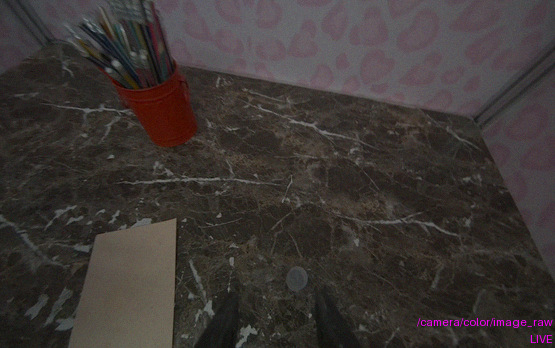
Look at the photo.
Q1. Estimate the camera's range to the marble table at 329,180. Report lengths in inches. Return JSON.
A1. {"estimate_in": 13.9}

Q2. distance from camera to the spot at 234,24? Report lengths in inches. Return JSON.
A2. {"estimate_in": 17.5}

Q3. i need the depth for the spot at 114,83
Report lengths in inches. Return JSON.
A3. {"estimate_in": 11.0}

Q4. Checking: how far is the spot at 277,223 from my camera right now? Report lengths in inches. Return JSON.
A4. {"estimate_in": 12.0}

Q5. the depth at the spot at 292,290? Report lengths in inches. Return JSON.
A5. {"estimate_in": 10.2}

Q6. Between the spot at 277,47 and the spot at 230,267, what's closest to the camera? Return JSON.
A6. {"estimate": "spot at 230,267"}

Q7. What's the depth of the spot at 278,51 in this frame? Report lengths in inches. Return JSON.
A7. {"estimate_in": 18.6}

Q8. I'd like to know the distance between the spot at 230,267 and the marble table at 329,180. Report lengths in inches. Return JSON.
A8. {"estimate_in": 8.4}

